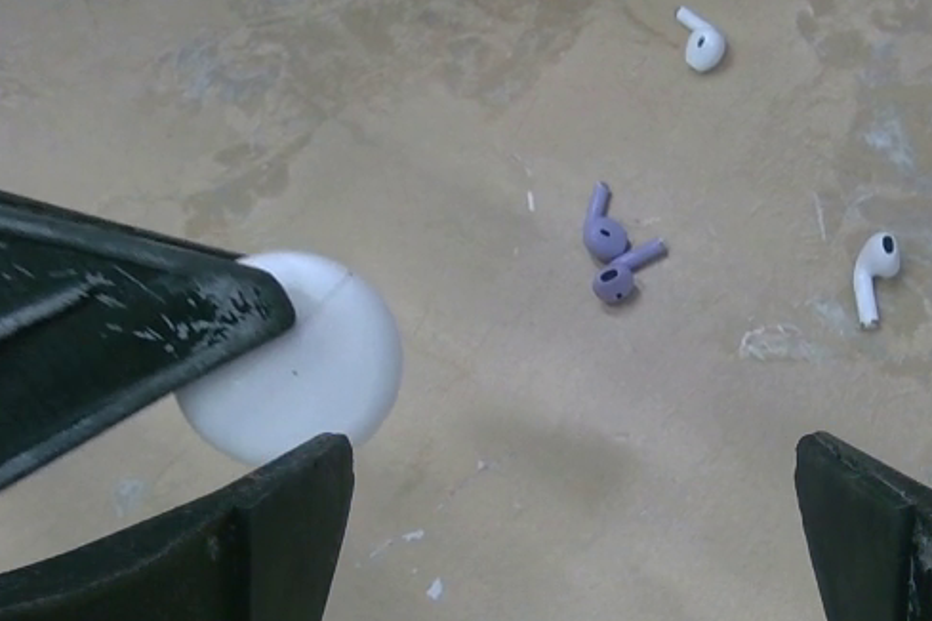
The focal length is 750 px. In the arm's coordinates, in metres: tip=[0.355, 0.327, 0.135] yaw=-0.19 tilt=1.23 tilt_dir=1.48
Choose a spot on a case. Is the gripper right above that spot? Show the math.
Case: at (319, 380)
Spot straight below the gripper: (665, 523)
Gap right in the picture ~ -0.054 m
Gap up in the picture ~ 0.017 m
Picture right, in the arm's axes = (cos(yaw), sin(yaw)) = (cos(-0.19), sin(-0.19)) = (0.982, -0.189)
Picture up, in the arm's axes = (-sin(yaw), cos(yaw)) = (0.189, 0.982)
Move = gap right * picture right + gap up * picture up = -0.054 * (0.982, -0.189) + 0.017 * (0.189, 0.982) = (-0.050, 0.027) m
New position = tip + move = (0.355, 0.327) + (-0.050, 0.027) = (0.305, 0.354) m
Length of the move = sqrt((-0.050)**2 + 0.027**2) = 0.057 m
Lined up (within 0.02 m)? 0.057 >= 0.02, so no
